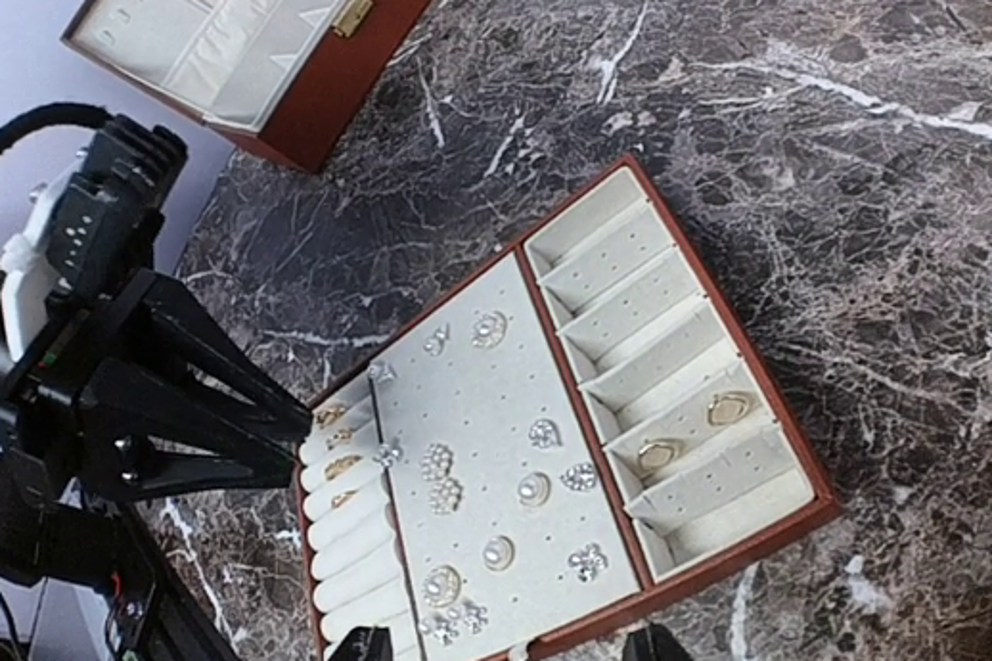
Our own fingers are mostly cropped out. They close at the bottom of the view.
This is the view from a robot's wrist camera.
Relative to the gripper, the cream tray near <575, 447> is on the right.
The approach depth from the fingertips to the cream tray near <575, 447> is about 0.11 meters.
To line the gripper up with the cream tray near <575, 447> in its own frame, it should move 0.02 meters right and 0.04 meters down.
